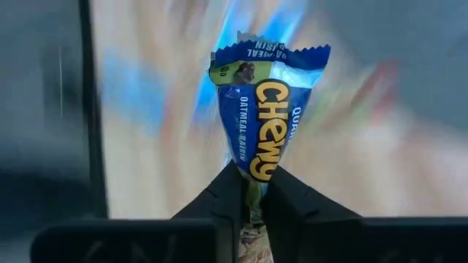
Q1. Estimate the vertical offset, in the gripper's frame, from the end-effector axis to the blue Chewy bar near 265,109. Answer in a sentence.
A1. To bring the jaws onto the blue Chewy bar near 265,109 vertically in the wrist view, the gripper should travel 3.6 cm up.

